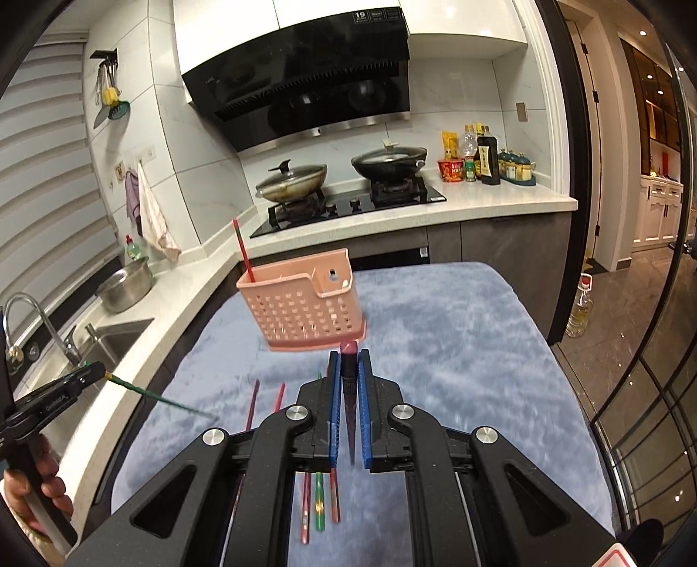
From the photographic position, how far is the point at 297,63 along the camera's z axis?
2.376 feet

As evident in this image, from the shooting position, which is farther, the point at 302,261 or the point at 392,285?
the point at 392,285

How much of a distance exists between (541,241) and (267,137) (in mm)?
1292

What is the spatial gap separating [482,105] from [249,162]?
4.199 ft

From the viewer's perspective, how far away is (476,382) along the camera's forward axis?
0.313 metres

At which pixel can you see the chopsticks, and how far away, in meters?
(320, 502), 0.231 meters

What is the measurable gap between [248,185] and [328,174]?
1.481 ft

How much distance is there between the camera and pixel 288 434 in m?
0.064

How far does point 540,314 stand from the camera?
3.333 ft

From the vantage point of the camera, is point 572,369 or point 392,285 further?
point 572,369

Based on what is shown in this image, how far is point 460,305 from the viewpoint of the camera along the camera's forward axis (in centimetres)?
45.5

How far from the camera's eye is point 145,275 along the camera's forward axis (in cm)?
78.4

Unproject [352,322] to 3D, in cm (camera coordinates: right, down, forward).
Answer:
(0.3, 4.7, 43.4)

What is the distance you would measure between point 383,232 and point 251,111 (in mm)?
844

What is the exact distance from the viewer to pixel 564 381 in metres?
0.268

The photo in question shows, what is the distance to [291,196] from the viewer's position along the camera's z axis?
40.24 inches

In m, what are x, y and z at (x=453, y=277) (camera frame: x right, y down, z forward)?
(0.221, -0.034, 0.548)

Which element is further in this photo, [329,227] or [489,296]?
[329,227]
